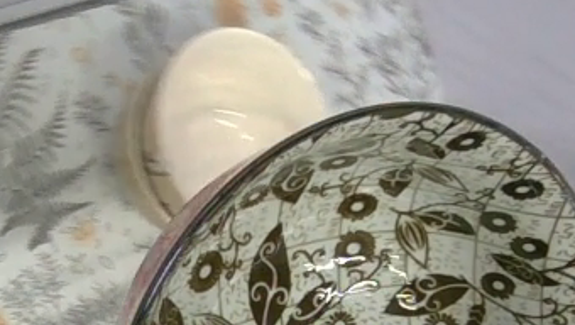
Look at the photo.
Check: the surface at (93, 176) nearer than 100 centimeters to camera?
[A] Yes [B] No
[A]
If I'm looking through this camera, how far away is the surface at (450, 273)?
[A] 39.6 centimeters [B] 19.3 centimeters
[B]
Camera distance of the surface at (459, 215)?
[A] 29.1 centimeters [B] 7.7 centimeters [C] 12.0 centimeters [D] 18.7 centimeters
[D]
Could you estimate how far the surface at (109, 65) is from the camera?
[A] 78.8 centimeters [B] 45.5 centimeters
[B]
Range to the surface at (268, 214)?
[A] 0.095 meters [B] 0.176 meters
[B]
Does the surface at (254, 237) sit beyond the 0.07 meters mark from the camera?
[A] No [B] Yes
[B]
